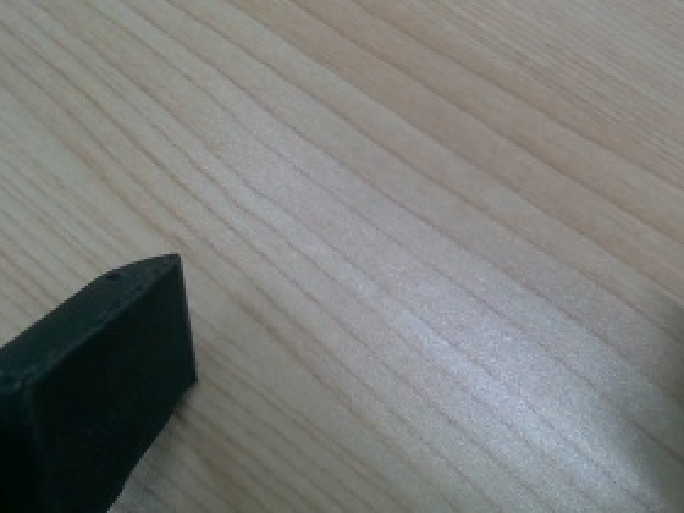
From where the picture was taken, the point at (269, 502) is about 8.9 centimetres away.
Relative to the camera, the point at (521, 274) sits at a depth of 10.0 centimetres.
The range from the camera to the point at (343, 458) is 9.0 centimetres.
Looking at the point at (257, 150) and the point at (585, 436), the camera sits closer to the point at (585, 436).
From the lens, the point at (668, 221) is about 10.2 centimetres away.
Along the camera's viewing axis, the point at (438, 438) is 9.0 centimetres out.
